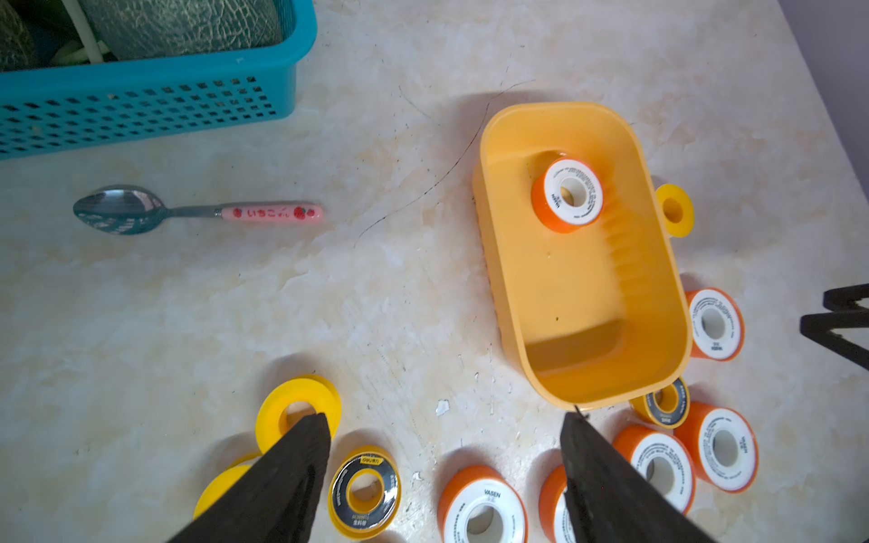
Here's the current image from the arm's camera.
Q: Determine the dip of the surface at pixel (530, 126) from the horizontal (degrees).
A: 85 degrees
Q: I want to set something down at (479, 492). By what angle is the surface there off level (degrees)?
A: 3 degrees
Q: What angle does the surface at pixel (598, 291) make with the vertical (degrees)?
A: 89 degrees
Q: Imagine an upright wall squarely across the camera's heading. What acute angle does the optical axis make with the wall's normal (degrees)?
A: 76 degrees
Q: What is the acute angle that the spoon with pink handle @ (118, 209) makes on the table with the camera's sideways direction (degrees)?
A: 2 degrees
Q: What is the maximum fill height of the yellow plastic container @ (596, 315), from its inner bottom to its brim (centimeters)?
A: 6.1cm
